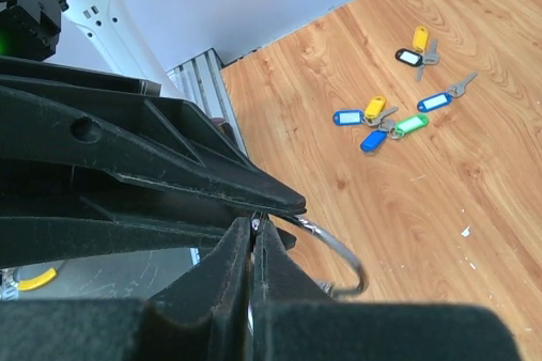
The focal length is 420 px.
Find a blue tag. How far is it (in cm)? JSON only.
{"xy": [438, 100], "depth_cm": 59.7}
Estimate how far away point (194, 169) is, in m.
0.15
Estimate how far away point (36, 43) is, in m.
0.24
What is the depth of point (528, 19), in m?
0.61
